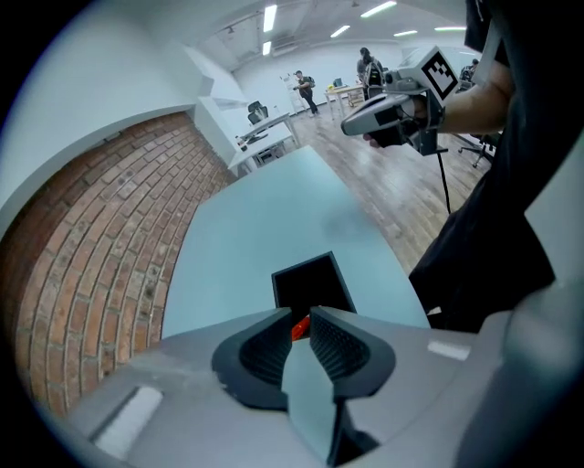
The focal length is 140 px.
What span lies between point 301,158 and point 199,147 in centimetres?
101.7

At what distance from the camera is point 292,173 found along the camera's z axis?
0.54 meters

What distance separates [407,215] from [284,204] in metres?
1.26

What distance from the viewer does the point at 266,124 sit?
1886 millimetres

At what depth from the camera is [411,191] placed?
1.17 meters

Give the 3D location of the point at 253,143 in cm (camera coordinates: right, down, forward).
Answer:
(-39.4, -89.4, 114.5)

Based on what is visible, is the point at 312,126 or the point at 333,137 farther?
the point at 312,126

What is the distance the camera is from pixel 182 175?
2.334 ft

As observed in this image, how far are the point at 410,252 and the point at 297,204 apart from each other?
42.23 inches

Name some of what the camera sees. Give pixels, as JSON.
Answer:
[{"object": "black holder", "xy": [311, 279]}, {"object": "red marker", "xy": [299, 327]}]

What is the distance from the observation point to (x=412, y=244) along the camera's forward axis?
3.062ft

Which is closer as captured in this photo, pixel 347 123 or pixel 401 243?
pixel 347 123

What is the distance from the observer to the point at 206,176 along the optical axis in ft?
3.12

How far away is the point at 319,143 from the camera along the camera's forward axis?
7.422 ft

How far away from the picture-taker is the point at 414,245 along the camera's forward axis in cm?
92.4

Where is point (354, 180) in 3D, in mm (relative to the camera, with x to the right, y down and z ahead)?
(719, -675, 1499)

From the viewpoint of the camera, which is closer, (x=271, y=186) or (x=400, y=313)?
(x=400, y=313)

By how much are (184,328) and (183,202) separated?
69.3 centimetres
